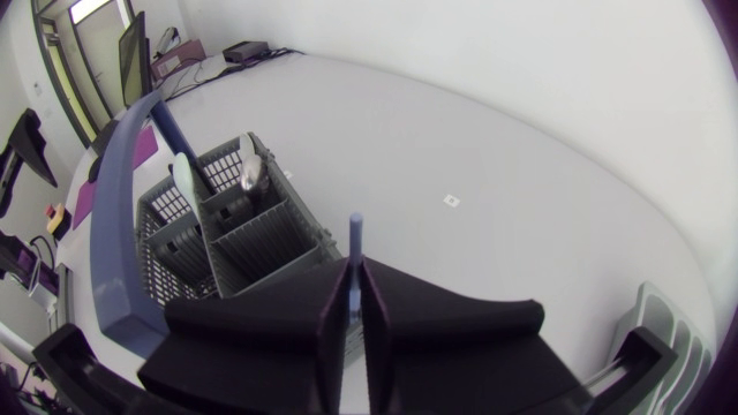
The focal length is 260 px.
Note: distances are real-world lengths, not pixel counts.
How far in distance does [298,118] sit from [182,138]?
1.004 feet

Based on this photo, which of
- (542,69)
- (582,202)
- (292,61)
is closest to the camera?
(582,202)

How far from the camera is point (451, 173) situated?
0.35 meters

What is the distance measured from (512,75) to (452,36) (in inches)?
5.60

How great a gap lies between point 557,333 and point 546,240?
117mm

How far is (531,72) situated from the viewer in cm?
35.9

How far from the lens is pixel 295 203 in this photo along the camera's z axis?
0.18m

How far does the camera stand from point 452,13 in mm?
395

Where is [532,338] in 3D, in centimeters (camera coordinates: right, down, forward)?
(3.4, 2.8, 3.7)

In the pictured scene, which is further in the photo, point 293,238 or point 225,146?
point 225,146

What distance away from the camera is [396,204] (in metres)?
0.32

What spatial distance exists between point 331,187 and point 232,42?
1.36m

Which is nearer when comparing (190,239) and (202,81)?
(190,239)

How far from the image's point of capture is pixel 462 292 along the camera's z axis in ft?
0.77

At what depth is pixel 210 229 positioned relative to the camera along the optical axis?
18.4 cm

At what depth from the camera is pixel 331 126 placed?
0.45 metres

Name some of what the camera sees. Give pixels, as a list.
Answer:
- thin blue utensil (358, 236)

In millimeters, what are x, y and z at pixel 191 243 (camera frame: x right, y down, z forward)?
(-156, 46, 207)
